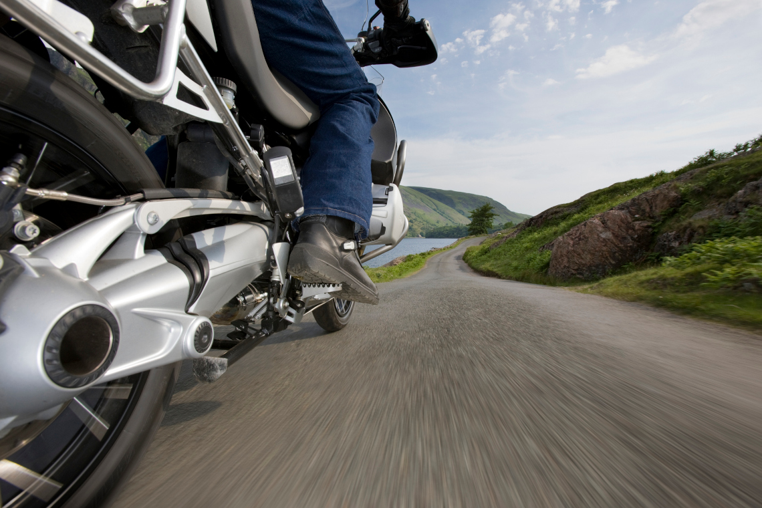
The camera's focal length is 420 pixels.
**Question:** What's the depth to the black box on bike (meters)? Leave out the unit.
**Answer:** 0.743

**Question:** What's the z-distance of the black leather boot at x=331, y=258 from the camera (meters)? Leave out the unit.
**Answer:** 0.824

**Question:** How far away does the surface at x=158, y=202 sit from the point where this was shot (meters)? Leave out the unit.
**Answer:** 0.587

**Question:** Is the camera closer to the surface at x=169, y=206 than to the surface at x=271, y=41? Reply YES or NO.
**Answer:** YES

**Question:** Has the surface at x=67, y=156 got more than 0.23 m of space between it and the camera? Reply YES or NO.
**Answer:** YES

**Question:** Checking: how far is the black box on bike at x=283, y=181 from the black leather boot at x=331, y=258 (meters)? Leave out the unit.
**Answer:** 0.176

